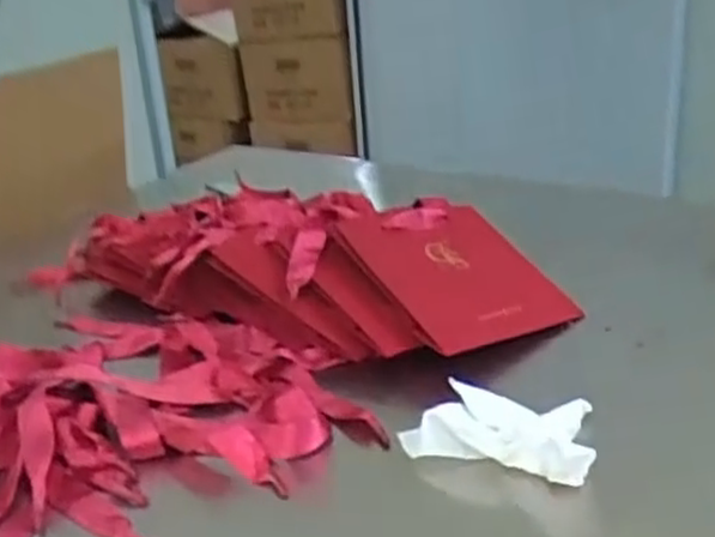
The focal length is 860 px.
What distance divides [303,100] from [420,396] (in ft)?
6.70

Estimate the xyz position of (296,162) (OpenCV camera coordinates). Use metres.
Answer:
(-0.075, -0.130, 1.049)

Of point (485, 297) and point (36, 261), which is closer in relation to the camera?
point (485, 297)

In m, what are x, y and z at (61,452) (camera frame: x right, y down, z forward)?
(-0.172, 0.107, 0.498)

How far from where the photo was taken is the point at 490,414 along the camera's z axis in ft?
1.60

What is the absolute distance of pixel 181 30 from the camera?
2801mm

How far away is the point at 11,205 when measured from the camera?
39.56 inches

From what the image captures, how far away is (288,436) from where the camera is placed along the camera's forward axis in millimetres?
496

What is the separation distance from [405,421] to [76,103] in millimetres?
603

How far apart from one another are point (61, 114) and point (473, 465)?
2.237 feet

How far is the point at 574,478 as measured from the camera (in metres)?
0.45

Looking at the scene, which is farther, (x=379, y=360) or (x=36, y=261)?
(x=36, y=261)

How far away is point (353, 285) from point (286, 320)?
0.05 metres

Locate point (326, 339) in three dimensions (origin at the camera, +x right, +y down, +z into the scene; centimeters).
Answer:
(-2.1, 4.9, 59.2)

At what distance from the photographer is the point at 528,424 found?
480mm

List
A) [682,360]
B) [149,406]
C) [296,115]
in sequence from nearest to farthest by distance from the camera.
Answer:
[149,406], [682,360], [296,115]

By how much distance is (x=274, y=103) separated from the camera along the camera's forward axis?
2544 millimetres

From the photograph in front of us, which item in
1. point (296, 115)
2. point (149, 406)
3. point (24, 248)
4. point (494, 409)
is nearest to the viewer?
point (494, 409)

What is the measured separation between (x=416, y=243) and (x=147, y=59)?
1102 mm

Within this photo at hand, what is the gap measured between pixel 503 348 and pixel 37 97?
63.6 centimetres

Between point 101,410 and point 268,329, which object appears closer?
point 101,410

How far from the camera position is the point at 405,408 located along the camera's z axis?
57.1cm

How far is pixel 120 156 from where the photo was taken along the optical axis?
1.03m
